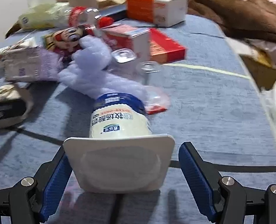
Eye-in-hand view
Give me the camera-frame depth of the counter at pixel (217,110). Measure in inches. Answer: About 7.4in from the camera.
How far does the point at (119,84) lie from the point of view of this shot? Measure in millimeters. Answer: I'd estimate 173mm.
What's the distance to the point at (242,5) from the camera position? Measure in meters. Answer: 0.540m, roughly.
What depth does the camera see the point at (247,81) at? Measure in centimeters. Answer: Its depth is about 22.8cm.
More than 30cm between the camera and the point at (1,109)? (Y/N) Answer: N
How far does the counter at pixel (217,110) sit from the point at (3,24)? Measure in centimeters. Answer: 158.8cm
